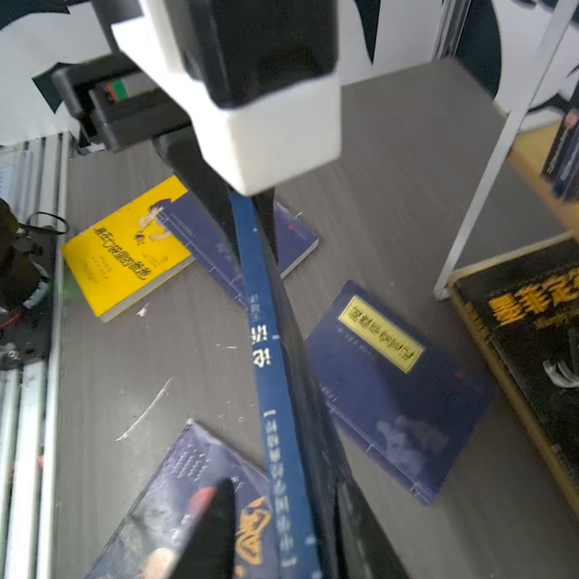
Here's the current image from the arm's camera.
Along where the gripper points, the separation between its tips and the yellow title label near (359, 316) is 291 mm.
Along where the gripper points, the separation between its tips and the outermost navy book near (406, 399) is 225 mm.
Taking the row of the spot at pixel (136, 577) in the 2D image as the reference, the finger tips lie above it.
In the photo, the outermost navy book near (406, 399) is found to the right of the gripper.
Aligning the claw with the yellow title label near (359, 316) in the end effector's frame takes 85 mm right and 125 mm down.
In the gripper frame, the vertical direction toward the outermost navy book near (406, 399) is down.
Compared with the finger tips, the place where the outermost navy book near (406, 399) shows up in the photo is higher.
